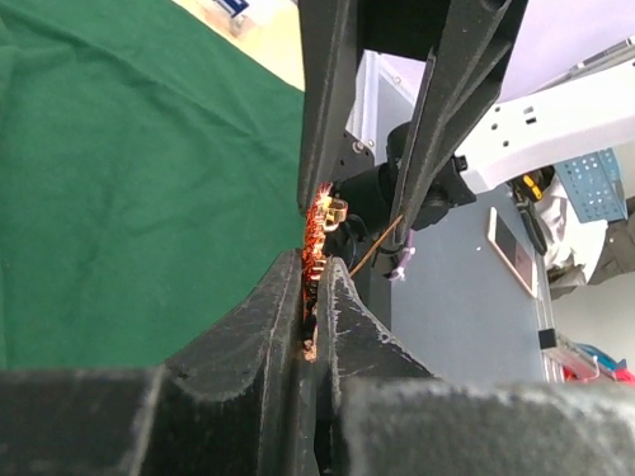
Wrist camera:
How far across, left or right, is the green cloth at pixel <47, 140> from the jaws?
A) right 181mm B) left 181mm
B
With 100mm more along my pointing direction, would I still be short of the green cloth at pixel <47, 140>?
A) No B) Yes
B
